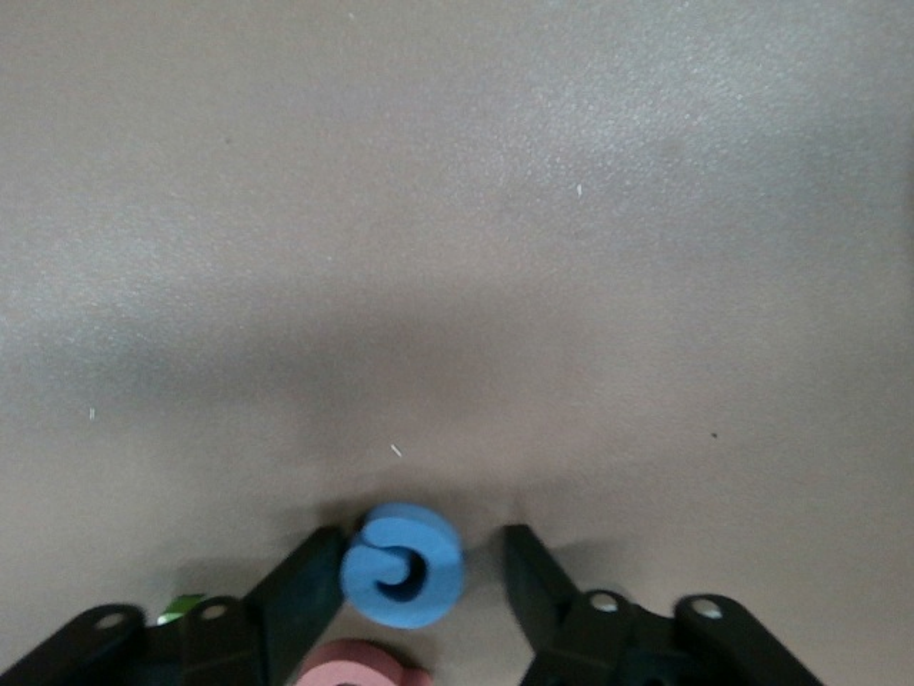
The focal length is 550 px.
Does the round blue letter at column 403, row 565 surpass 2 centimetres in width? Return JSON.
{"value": true}
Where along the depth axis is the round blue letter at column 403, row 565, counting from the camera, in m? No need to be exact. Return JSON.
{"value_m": 0.14}
